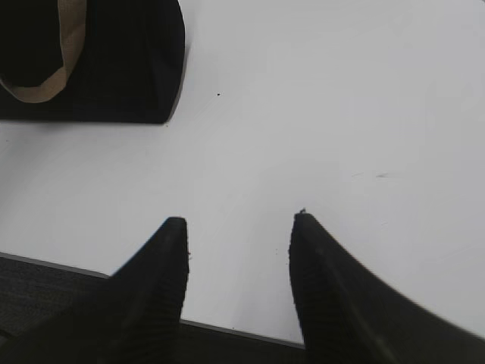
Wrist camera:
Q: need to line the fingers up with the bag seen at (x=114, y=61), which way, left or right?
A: left
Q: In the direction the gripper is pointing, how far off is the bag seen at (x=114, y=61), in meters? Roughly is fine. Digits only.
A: 0.30
